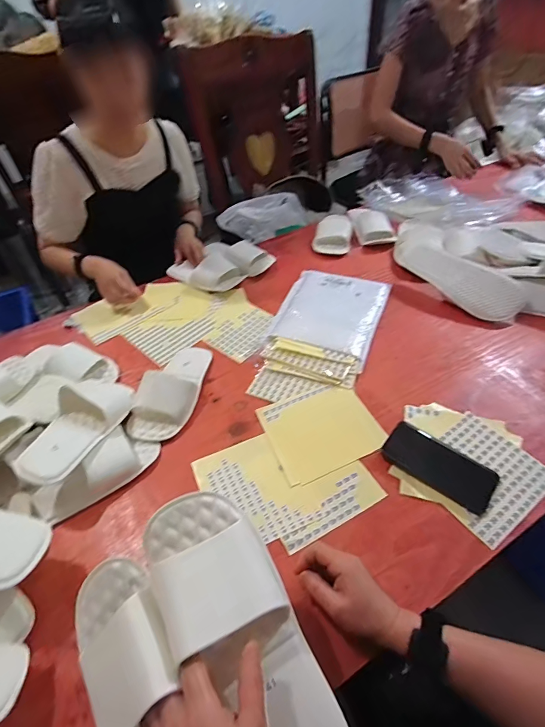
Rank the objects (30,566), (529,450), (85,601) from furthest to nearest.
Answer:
1. (529,450)
2. (30,566)
3. (85,601)

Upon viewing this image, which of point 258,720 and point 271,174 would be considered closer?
point 258,720

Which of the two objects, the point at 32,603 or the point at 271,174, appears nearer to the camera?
the point at 32,603

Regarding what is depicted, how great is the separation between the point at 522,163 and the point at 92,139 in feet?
4.570

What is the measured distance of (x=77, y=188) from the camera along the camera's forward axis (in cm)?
88.8

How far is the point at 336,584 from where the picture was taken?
427mm

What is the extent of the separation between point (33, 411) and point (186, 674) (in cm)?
50.7

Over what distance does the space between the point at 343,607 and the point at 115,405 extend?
46.6 cm

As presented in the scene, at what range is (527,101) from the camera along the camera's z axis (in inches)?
65.43

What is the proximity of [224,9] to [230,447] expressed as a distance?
227.8 centimetres

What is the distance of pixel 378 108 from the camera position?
1.289 metres

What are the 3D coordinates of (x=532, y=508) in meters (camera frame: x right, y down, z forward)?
(0.368, 0.205, 0.538)

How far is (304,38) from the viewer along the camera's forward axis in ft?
3.778

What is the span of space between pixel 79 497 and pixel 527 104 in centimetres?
220.7

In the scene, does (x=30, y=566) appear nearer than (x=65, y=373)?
Yes

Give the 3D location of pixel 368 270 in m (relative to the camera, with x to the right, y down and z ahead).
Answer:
(0.248, -0.240, 0.992)

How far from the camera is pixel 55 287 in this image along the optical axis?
1772 millimetres

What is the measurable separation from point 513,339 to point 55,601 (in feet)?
2.934

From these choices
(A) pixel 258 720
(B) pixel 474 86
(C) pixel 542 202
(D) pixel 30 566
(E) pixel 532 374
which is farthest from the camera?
(B) pixel 474 86

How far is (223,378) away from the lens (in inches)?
29.20

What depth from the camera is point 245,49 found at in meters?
1.106

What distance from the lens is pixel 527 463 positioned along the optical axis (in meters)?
0.582

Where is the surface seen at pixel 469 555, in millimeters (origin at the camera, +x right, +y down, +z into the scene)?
(261, 255, 501)
